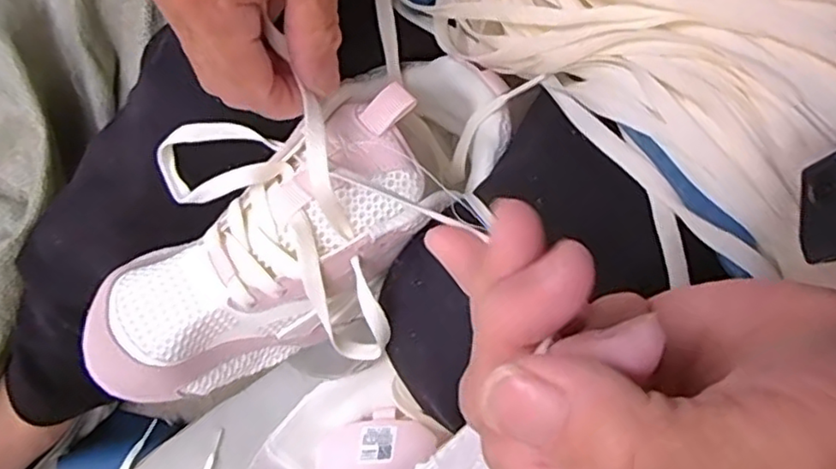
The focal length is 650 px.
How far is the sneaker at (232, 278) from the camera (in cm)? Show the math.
Edge pixels: (110, 394), (501, 80)
Actual span parallel to the image plane: about 24.3 cm
Span in the image = sqrt((501 - 110)^2 + (394 - 80)^2) = 501 px
Distance from the camera = focal length * actual span / span in the image = 650 * 24.3 / 501 = 31.5 cm
